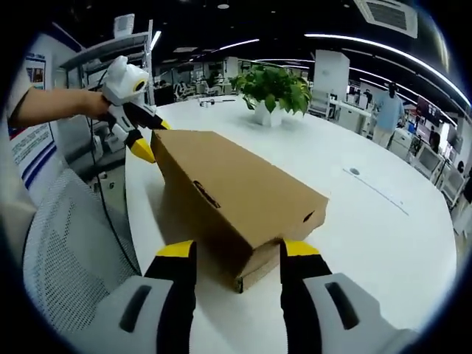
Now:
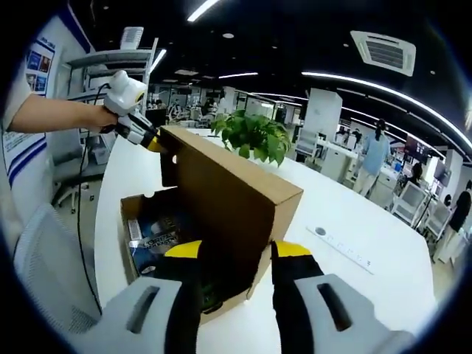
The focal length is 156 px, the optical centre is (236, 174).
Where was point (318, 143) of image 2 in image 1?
[331, 102]
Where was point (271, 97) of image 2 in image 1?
[276, 62]
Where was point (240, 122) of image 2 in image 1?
[261, 75]
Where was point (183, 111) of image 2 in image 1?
[188, 87]
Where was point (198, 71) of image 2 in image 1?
[197, 46]
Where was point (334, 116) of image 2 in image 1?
[343, 76]
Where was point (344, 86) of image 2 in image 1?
[350, 46]
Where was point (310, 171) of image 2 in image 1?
[331, 124]
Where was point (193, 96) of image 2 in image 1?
[196, 72]
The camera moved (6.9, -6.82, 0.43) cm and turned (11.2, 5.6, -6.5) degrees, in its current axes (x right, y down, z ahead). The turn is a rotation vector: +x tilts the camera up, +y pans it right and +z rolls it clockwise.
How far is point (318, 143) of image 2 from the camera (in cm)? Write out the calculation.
Match in image 1: (331, 102)
Lens distortion: too large to triangulate
Estimated depth ≈ 294.6 cm
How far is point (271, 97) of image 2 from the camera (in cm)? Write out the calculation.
Match in image 1: (276, 62)
Lens distortion: too large to triangulate
Estimated depth ≈ 574.1 cm
